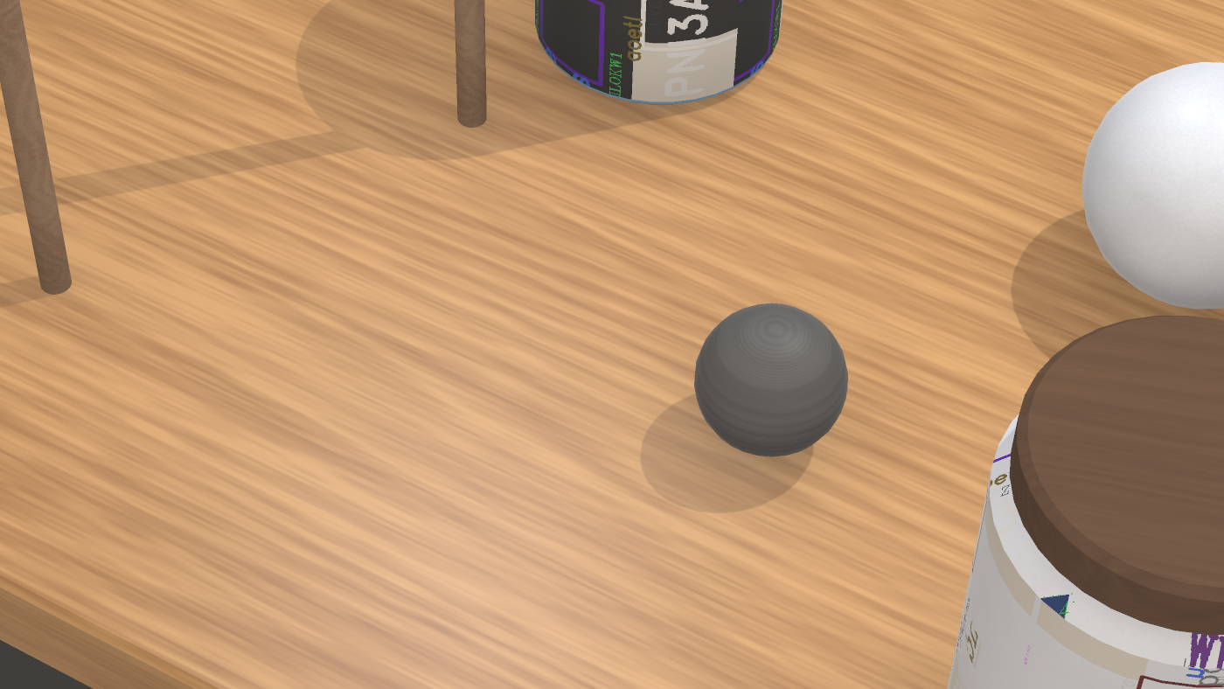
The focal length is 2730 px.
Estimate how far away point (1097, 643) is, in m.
0.550
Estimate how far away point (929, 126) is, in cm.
80.1
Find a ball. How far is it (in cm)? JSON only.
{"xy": [771, 379], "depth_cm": 68.8}
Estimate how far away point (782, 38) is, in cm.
82.5
